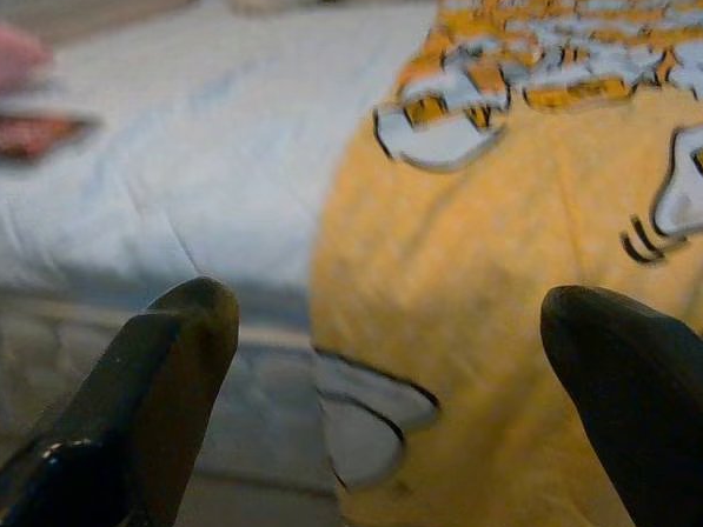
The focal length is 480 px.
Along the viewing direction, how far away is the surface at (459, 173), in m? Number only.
0.405
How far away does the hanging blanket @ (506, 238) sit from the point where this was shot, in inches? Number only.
14.0
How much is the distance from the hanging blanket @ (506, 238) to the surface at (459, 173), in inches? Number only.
3.2
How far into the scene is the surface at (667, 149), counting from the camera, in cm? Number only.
38.6
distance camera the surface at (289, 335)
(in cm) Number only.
41.5
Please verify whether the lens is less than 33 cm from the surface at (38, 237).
No
